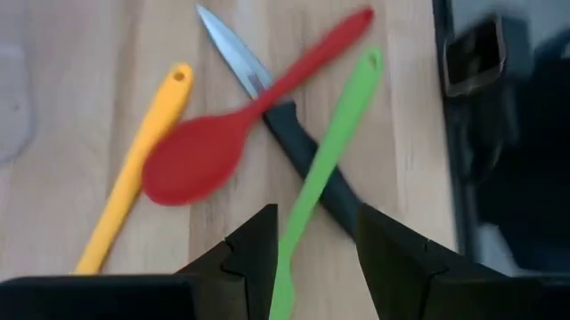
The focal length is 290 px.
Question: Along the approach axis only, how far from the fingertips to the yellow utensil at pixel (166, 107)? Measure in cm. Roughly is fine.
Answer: Ignoring sideways offset, the yellow utensil at pixel (166, 107) is ahead of the fingertips along the gripper's pointing direction by 8 cm.

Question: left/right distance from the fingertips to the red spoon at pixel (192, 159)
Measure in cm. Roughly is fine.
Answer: The side offset from the fingertips to the red spoon at pixel (192, 159) works out to 6 cm left.

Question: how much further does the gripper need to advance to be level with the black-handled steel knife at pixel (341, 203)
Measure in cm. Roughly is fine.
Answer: In the pointing direction, the distance still to close between the jaws and the black-handled steel knife at pixel (341, 203) is 6 cm.

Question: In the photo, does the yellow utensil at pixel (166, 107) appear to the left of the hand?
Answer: yep

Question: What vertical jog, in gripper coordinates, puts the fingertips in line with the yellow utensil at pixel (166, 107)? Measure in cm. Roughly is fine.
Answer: For the arm to point straight at the yellow utensil at pixel (166, 107), its up/down shift in the end effector's frame is 3 cm up.

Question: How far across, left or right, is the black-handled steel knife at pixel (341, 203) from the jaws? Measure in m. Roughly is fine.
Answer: To line the gripper up with the black-handled steel knife at pixel (341, 203), it needs to move 0.02 m right.

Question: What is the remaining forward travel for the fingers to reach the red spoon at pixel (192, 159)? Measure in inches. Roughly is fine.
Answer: The forward offset of the red spoon at pixel (192, 159) from the gripper's fingertips along the gripper's pointing direction is 2 in.

